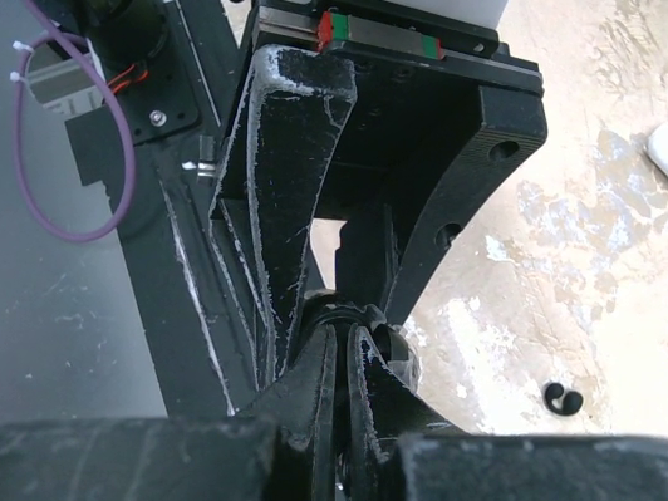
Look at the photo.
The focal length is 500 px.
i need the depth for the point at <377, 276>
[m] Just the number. 0.160
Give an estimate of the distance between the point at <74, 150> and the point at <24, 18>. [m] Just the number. 0.149
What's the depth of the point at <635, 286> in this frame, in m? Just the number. 0.382
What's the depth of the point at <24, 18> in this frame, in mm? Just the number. 480
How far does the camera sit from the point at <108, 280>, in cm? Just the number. 41.4
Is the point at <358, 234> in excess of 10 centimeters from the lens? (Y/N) Y
